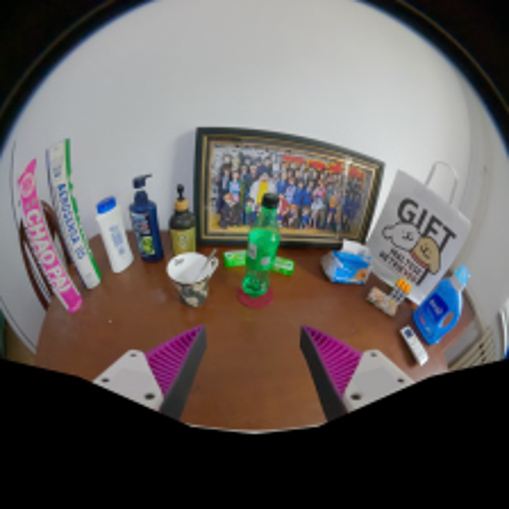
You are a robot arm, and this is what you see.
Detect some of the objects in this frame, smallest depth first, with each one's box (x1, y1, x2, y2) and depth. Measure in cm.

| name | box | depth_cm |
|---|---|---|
| green bottle | [243, 193, 279, 298] | 35.8 |
| white bottle | [95, 195, 134, 273] | 38.8 |
| dark blue pump bottle | [130, 175, 164, 261] | 41.7 |
| red round coaster | [236, 289, 273, 309] | 46.2 |
| green bottle | [168, 184, 195, 257] | 47.4 |
| blue tissue pack | [323, 250, 370, 284] | 52.2 |
| framed group photo | [193, 127, 384, 248] | 58.5 |

